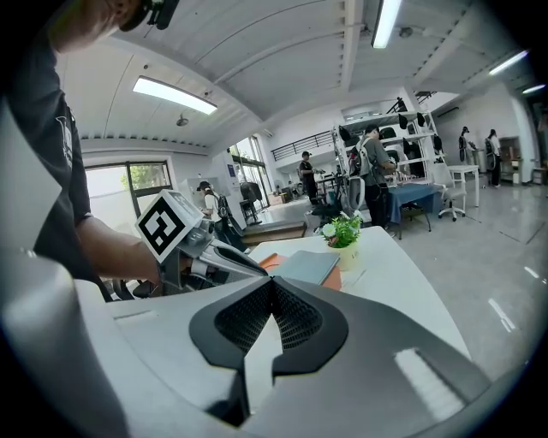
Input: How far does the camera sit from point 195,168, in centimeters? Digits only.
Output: 300.7
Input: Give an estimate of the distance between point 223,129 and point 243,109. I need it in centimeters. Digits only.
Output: 102.0
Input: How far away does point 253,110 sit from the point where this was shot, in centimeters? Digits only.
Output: 217.6
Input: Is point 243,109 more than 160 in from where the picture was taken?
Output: Nope
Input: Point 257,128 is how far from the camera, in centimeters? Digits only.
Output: 275.9
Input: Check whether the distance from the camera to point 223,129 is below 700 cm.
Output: Yep
